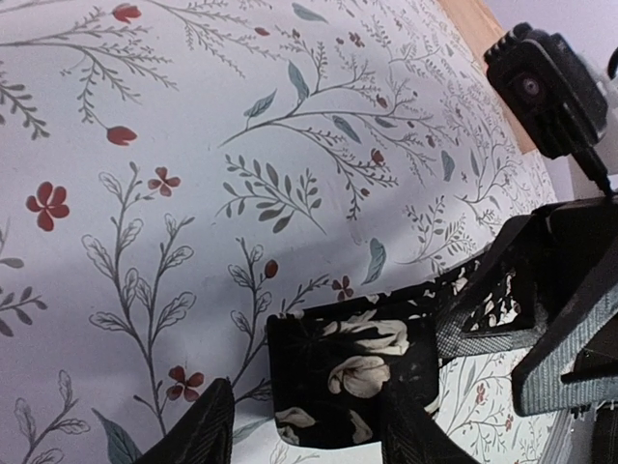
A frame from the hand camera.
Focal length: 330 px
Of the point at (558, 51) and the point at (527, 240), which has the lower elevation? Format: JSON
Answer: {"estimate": "point at (527, 240)"}
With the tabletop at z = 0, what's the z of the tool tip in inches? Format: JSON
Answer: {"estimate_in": 1.2}
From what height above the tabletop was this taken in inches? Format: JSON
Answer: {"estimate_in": 4.7}
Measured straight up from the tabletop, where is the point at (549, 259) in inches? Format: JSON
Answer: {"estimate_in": 3.1}
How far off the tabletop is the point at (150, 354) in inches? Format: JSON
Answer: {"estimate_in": 0.0}
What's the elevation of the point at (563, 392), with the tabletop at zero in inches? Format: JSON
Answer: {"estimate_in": 3.8}
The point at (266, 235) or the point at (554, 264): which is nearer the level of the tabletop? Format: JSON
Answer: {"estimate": "point at (266, 235)"}
